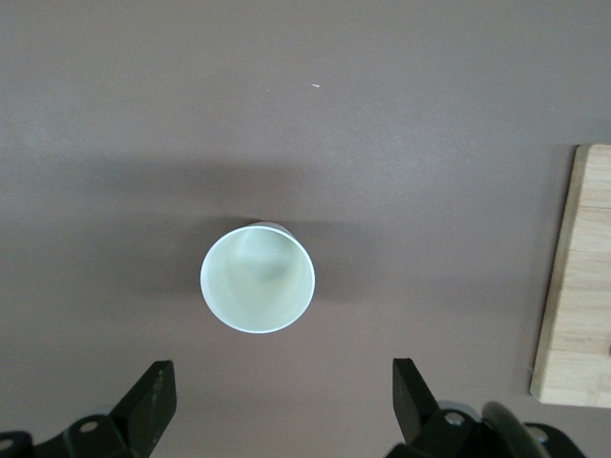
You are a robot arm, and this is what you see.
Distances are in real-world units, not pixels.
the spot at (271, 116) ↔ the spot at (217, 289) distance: 14.8 cm.
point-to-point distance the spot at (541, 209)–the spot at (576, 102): 9.3 cm.
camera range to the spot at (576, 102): 30.8 cm.
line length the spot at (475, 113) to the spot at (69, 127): 34.2 cm.
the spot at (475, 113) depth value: 30.9 cm.
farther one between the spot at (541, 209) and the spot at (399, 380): The spot at (541, 209).
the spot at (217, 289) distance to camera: 26.9 cm.
